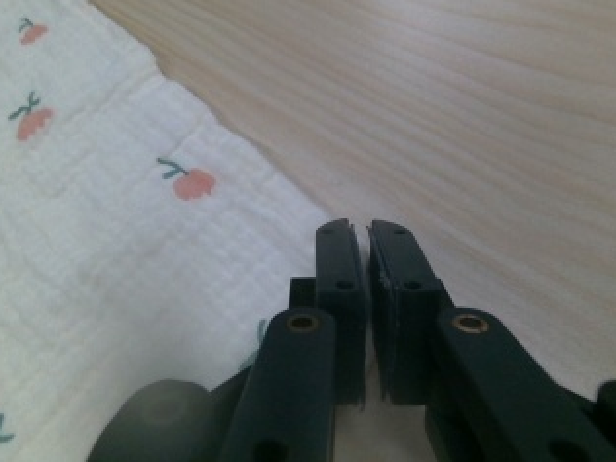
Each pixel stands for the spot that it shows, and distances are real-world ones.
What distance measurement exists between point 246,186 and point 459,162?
0.223 feet

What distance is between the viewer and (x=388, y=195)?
5.02 inches

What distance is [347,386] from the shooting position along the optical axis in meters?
0.077

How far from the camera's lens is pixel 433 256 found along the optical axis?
0.376 feet

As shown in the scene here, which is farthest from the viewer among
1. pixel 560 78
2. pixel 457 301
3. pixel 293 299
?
pixel 560 78

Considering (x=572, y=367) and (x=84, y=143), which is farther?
(x=84, y=143)

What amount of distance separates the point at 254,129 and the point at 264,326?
0.077 m

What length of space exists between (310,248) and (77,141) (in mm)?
107

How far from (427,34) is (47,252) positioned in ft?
0.513

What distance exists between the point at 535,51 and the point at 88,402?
0.579 feet

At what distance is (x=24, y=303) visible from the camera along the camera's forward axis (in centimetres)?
13.2

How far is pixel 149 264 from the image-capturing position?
0.131m

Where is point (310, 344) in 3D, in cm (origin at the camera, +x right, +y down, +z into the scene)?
(0.1, 1.7, 6.4)

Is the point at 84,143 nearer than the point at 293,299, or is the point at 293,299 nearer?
the point at 293,299

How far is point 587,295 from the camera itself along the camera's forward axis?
0.332ft

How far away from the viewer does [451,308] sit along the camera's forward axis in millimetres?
73

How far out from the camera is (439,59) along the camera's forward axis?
153mm

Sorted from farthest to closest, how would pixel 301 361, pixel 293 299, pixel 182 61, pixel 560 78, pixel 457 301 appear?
pixel 182 61, pixel 560 78, pixel 457 301, pixel 293 299, pixel 301 361

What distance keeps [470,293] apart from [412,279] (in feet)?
0.128

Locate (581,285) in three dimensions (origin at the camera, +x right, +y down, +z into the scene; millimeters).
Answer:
(68, 14, 103)

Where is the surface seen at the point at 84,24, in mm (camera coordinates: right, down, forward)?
(-110, -102, 212)

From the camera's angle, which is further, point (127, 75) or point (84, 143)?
point (127, 75)

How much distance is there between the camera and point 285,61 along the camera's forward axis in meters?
0.169
